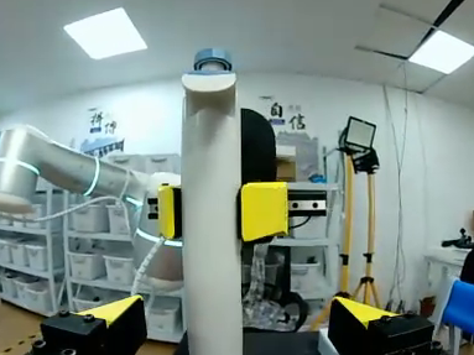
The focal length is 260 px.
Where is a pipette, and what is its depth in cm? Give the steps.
Pixel: (212, 267)
Edge pixels: (184, 276), (241, 275)
Size in pixels = √((241 - 184)² + (276 - 275)²) = 57 px
Physical size ≈ 2.3 cm
Depth = focal length · physical size / size in pixels = 260 · 2.3 / 57 = 10.5 cm
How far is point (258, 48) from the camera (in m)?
2.064
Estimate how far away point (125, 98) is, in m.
2.543
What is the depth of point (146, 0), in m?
1.336
